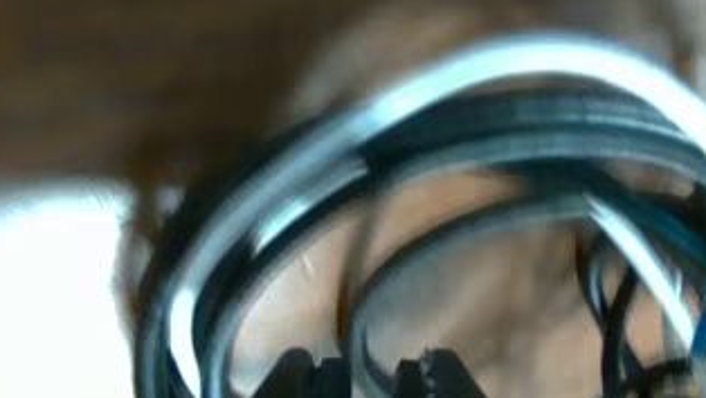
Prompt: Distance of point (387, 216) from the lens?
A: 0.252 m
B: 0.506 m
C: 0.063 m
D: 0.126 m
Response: D

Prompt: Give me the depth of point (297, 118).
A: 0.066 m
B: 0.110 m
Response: B

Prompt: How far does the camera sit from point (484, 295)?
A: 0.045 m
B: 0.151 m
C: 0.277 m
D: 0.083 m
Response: B

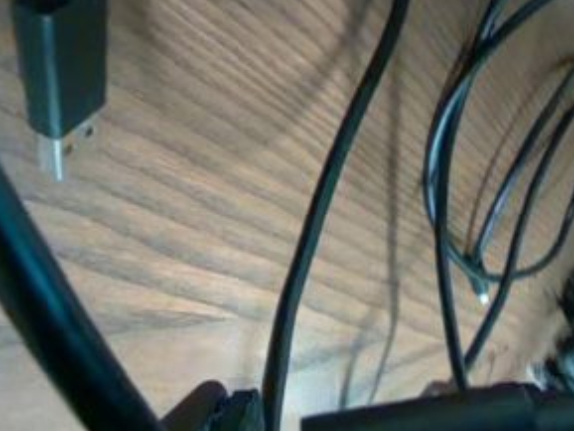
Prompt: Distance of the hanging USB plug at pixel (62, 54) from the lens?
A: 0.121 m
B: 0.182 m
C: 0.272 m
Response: A

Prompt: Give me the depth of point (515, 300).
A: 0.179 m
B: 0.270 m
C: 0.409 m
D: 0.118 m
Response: C

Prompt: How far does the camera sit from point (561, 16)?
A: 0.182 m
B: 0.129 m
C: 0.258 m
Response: C

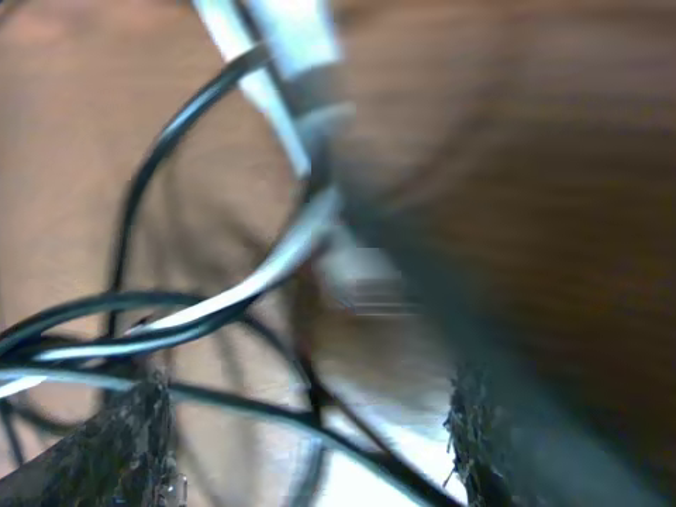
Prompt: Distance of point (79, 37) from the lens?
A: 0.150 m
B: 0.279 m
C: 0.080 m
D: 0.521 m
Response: A

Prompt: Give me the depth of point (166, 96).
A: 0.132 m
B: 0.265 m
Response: A

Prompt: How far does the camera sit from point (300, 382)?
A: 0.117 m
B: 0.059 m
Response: A

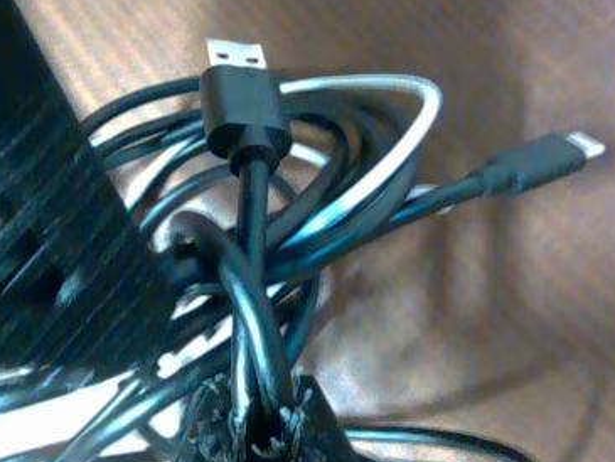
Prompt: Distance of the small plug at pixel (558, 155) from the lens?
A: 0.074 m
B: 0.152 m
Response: B

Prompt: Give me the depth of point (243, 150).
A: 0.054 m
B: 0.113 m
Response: B

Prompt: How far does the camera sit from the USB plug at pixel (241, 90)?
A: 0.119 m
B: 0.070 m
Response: A

